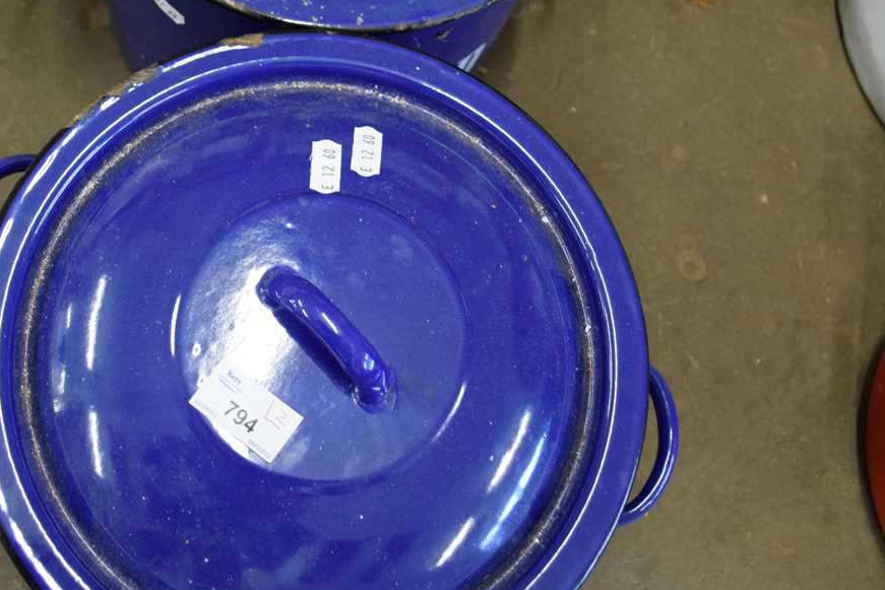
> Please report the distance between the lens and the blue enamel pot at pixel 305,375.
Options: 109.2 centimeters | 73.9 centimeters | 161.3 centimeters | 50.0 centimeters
73.9 centimeters
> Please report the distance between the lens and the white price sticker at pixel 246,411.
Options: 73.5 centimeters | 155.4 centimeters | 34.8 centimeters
73.5 centimeters
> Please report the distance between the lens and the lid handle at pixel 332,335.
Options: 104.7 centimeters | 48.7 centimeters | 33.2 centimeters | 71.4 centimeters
71.4 centimeters
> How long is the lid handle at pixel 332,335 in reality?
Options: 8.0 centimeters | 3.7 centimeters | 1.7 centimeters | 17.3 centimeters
8.0 centimeters
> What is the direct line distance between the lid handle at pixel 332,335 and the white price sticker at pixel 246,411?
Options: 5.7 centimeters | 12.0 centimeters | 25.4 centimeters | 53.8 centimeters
5.7 centimeters
